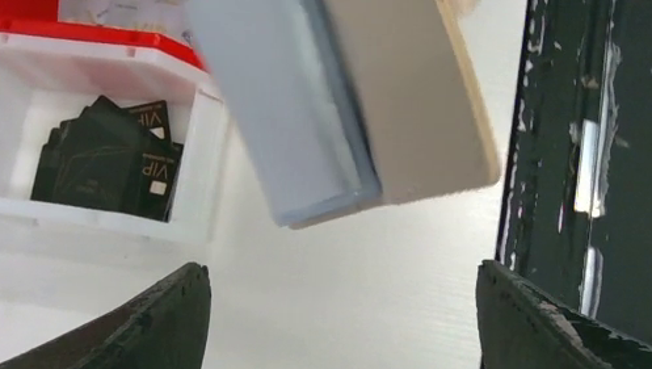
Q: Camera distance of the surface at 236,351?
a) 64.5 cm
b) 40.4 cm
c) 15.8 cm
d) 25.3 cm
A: b) 40.4 cm
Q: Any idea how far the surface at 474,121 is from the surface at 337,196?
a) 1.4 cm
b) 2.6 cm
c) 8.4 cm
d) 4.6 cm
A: c) 8.4 cm
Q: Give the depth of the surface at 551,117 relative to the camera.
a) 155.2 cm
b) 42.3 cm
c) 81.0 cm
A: b) 42.3 cm
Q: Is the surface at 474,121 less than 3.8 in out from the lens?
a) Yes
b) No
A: b) No
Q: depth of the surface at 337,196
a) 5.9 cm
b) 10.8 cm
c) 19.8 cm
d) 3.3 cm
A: c) 19.8 cm
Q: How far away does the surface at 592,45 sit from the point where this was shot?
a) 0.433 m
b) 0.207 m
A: a) 0.433 m
